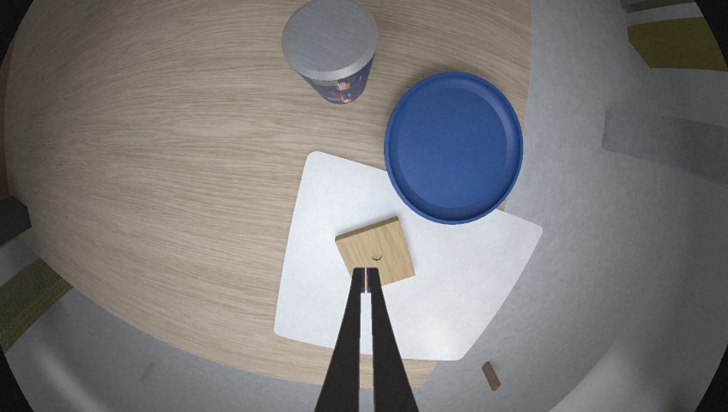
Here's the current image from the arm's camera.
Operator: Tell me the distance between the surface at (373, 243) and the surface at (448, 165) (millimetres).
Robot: About 122 mm.
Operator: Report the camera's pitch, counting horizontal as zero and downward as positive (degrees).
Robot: About 72 degrees.
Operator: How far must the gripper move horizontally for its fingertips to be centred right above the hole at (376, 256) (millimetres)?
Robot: About 74 mm.
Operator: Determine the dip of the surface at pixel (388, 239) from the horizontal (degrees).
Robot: About 0 degrees.
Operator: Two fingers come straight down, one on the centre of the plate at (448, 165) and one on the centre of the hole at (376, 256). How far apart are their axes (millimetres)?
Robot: About 153 mm.
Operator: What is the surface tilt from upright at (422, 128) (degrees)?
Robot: About 90 degrees.
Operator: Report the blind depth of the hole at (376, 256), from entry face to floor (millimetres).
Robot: About 3 mm.
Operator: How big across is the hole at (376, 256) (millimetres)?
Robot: About 12 mm.
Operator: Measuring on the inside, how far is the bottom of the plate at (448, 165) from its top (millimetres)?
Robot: About 13 mm.
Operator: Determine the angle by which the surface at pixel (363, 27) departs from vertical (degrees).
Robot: About 90 degrees.
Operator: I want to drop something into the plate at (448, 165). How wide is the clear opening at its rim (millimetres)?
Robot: About 161 mm.
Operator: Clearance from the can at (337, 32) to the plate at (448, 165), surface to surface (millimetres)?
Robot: About 35 mm.
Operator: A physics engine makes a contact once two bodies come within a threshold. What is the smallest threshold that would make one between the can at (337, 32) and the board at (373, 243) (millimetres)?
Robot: About 136 mm.
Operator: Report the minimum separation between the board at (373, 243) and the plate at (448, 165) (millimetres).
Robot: About 18 mm.
